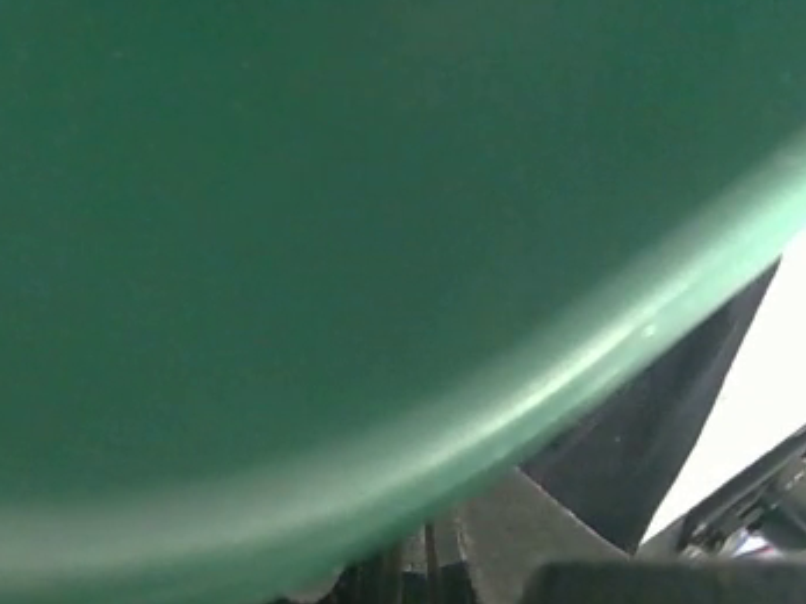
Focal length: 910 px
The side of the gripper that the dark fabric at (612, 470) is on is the right.
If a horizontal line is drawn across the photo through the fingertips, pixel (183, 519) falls below it.
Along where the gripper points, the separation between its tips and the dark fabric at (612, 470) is 0.06 metres.
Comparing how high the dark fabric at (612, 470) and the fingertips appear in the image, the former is lower.
